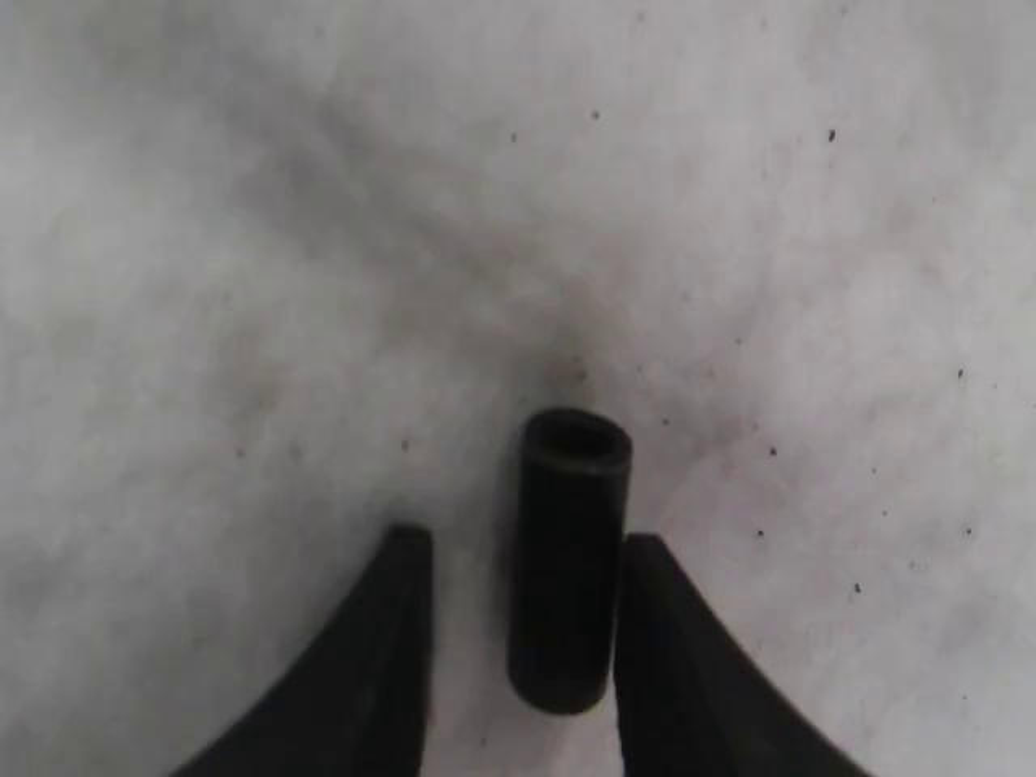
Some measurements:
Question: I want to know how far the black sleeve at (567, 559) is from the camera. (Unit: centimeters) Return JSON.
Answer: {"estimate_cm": 11.3}

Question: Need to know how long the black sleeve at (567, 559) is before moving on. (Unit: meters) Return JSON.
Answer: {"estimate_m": 0.047}

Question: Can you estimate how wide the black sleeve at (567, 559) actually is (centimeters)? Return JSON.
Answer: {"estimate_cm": 1.6}

